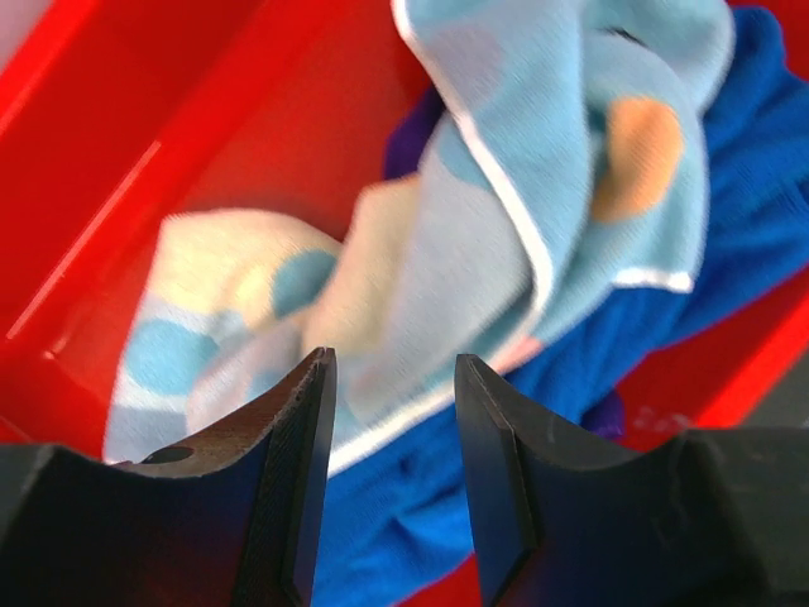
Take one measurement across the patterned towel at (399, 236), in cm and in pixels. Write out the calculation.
Physical span ≈ 23.2 cm
Edge pixels: (161, 236), (703, 236)
Apparent span = 703 − 161 = 542 px
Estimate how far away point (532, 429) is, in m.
0.088
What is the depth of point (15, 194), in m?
0.205
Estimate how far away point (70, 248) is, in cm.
24.9
